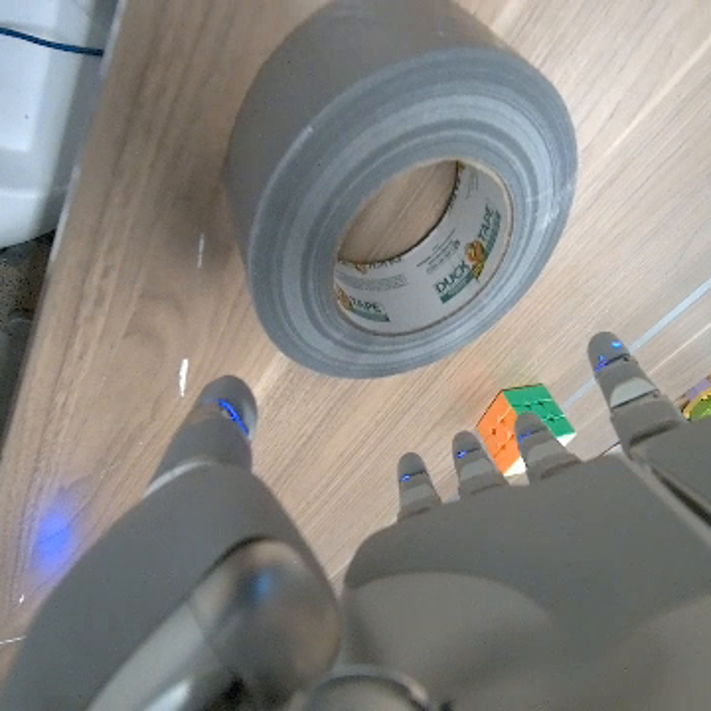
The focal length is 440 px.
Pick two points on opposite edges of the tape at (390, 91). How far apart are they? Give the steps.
Real size ≈ 14.0 cm
Edges: (265, 65), (508, 308)
Size in pixels = √((508 − 265)² + (308 − 65)²) = 344 px
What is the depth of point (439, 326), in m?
0.21
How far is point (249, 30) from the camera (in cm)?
14.6
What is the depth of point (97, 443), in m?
0.26
